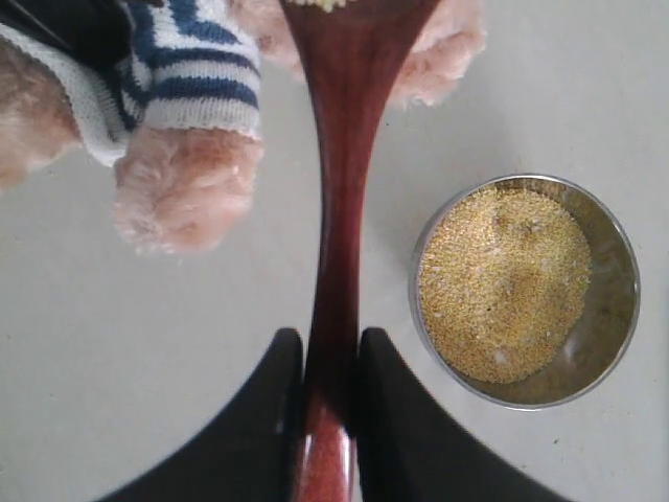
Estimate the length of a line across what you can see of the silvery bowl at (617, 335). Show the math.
Physical size ≈ 13.9 cm
Opposite edges: (417, 330), (634, 253)
Size in the image = √((634 - 417)² + (330 - 253)²) = 230 px
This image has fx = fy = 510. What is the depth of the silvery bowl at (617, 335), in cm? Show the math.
Distance from the camera = focal length · physical size / size in the image = 510 · 13.9 / 230 = 30.8 cm
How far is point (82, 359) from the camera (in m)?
0.334
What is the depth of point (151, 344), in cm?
33.9
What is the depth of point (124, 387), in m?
0.336
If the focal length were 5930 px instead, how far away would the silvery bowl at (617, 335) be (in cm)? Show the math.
Distance from the camera = focal length · physical size / size in the image = 5930 · 13.9 / 230 = 358.4 cm
